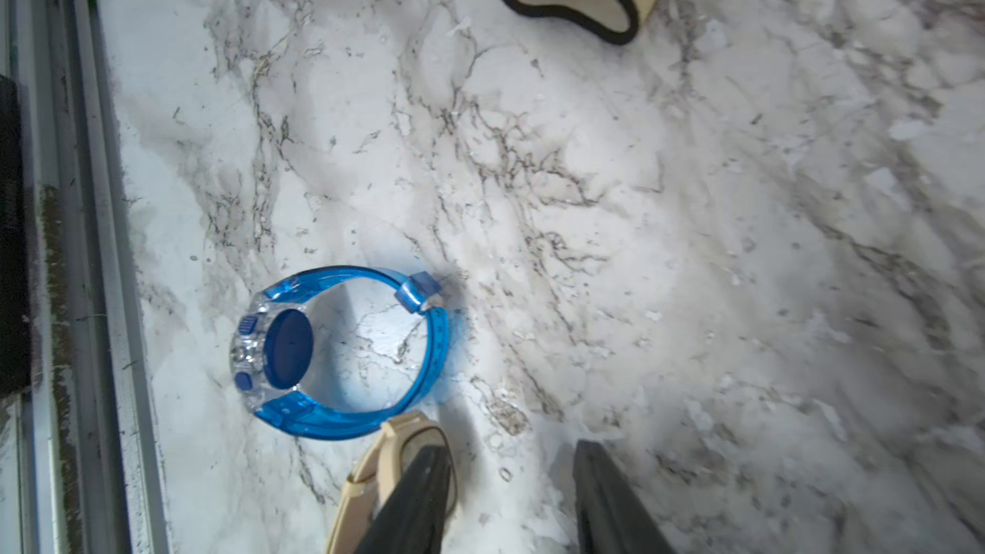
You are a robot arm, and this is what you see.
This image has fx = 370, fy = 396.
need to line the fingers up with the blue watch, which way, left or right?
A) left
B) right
A
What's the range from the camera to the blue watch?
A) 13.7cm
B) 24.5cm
A
